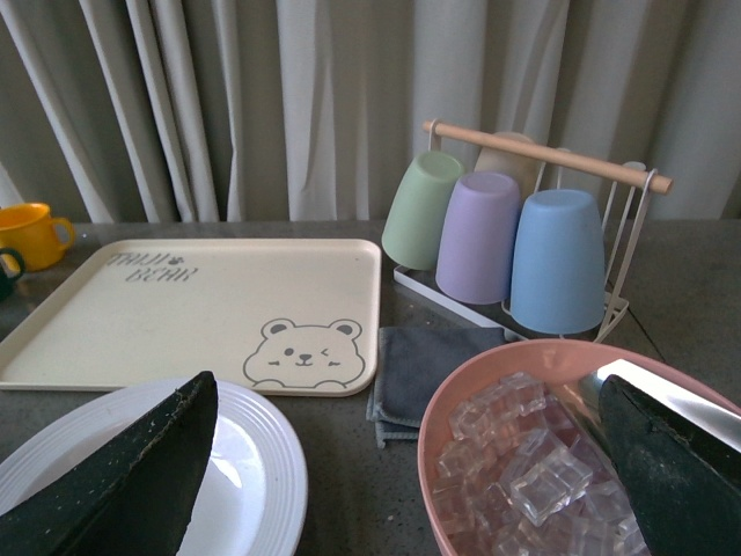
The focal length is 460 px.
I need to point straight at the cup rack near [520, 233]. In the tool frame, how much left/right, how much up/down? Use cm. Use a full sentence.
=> Aligning the claw with the cup rack near [520, 233] in the tool frame takes 11.4 cm to the right and 8.5 cm down.
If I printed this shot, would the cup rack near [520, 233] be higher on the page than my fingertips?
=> Yes.
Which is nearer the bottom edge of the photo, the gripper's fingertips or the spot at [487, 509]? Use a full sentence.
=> The spot at [487, 509] is nearer the bottom of the photo than the gripper's fingertips.
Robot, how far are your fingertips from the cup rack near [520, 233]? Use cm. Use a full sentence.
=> Distance from the claw tips to the cup rack near [520, 233] is estimated at 30.8 cm.
